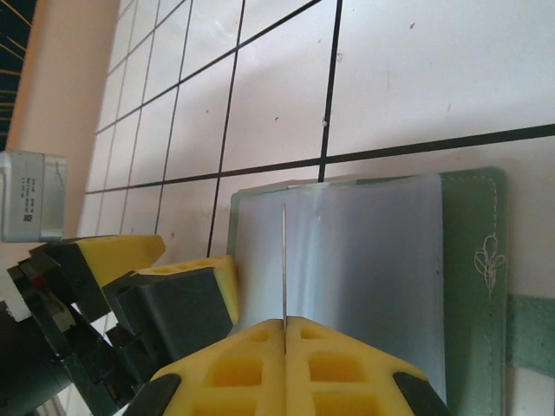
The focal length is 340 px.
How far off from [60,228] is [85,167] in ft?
1.636

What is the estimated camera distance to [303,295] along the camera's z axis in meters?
0.169

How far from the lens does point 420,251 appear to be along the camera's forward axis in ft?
0.414

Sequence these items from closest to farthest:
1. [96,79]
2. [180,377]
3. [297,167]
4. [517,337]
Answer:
[180,377], [517,337], [297,167], [96,79]

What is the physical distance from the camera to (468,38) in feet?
0.430

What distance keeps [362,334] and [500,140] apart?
0.292 ft

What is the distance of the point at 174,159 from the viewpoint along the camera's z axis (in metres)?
0.315

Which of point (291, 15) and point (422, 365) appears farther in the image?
point (291, 15)

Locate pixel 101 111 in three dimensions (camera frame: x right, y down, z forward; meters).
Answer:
(-0.289, -0.165, 0.561)

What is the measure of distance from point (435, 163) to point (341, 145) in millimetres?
50

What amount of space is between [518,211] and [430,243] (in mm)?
29

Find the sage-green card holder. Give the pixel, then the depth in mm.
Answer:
(473, 260), 117 mm

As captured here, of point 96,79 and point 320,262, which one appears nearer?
point 320,262

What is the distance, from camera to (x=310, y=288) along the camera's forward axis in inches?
6.56

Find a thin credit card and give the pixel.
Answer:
(284, 251)

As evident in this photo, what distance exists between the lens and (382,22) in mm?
163

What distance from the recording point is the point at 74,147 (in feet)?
1.950

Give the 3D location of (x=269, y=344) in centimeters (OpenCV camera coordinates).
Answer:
(-0.2, 2.9, 7.5)

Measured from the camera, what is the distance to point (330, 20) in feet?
0.621
